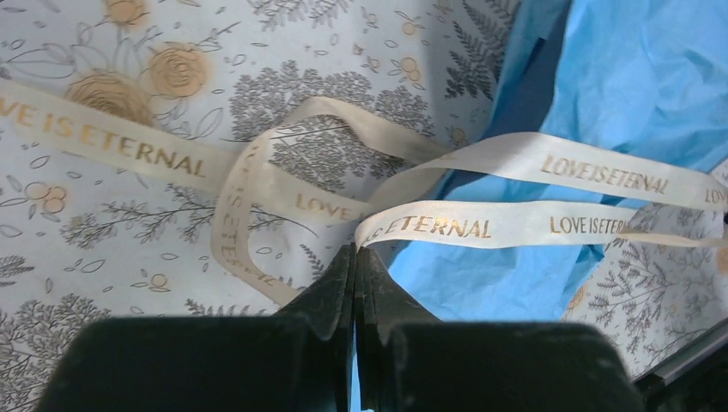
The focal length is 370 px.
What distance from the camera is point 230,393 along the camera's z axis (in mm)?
29

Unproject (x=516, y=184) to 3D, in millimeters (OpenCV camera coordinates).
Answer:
(80, -14, 197)

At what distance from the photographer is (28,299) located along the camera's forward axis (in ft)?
0.600

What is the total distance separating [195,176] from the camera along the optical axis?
0.206 metres

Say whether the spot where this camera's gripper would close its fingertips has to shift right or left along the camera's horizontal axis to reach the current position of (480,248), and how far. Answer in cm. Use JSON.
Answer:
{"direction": "right", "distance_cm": 6.4}

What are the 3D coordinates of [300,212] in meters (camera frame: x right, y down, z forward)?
(-0.040, 0.002, 0.227)

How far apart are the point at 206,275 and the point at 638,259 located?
367 mm

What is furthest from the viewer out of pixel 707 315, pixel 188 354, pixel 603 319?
pixel 707 315

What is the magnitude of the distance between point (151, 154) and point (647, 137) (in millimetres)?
292

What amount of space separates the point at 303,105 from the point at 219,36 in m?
0.059

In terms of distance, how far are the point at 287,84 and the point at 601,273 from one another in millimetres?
304

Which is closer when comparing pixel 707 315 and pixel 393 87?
pixel 393 87

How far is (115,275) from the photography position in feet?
0.641

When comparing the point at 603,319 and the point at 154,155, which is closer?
the point at 154,155

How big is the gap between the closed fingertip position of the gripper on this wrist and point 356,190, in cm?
9.6

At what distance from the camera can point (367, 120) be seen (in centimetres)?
23.8

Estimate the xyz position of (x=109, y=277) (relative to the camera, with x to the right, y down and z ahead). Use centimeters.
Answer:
(-13.6, 3.6, 19.4)

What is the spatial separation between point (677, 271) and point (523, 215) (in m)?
0.281

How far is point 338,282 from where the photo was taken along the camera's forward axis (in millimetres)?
101

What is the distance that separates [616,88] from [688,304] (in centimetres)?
29.8

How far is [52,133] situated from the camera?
7.18 inches

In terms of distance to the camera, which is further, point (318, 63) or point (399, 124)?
point (399, 124)

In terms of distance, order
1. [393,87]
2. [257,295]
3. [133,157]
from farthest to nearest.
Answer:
[393,87] > [257,295] > [133,157]

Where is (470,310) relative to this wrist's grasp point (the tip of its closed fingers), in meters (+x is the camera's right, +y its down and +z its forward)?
(0.058, 0.035, 0.048)

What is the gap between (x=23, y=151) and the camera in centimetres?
17.9

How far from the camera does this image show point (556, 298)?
22.5 centimetres

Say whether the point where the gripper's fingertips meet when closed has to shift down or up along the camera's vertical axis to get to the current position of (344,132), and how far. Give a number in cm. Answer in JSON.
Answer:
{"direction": "up", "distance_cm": 6.8}
